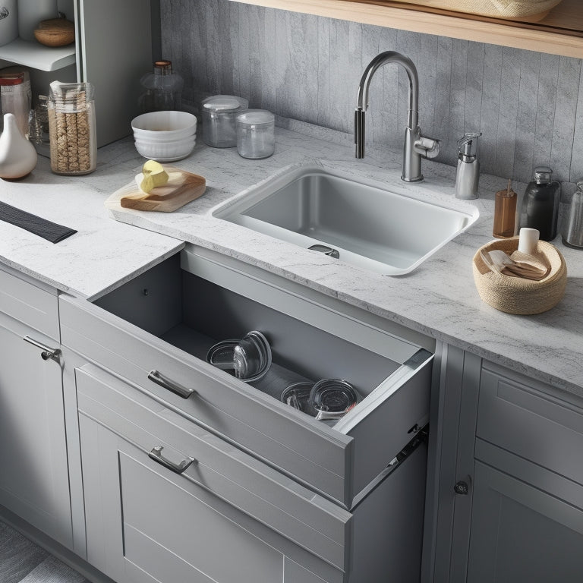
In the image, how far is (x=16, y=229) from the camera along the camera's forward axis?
1.93 m

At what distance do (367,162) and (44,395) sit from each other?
3.17 ft

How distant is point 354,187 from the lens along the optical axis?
213 centimetres

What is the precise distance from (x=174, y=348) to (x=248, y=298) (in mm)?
364

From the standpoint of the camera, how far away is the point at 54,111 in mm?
2117

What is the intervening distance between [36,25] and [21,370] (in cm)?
95

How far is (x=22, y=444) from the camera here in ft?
6.82

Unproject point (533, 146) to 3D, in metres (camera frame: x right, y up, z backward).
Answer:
(0.55, 0.33, -1.97)

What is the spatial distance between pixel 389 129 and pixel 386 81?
121mm

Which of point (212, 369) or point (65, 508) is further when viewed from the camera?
point (65, 508)

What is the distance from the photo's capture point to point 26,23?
7.55 ft

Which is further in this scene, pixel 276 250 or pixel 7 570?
pixel 7 570

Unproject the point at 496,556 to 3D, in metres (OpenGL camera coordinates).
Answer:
(0.40, -0.52, -1.68)

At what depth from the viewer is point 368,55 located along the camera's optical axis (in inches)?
83.8

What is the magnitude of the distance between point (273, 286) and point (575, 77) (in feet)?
2.58

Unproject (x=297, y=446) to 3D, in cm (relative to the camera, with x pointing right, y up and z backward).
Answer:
(1, -26, -144)

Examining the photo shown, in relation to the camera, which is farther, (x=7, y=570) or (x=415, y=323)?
(x=7, y=570)

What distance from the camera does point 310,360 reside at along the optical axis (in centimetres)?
184

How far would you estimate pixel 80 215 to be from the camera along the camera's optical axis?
2002 millimetres

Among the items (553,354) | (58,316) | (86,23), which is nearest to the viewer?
(553,354)

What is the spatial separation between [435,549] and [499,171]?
88 centimetres

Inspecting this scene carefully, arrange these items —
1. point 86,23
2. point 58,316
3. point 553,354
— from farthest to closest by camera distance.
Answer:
point 86,23 > point 58,316 > point 553,354

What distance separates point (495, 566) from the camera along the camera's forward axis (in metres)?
1.70
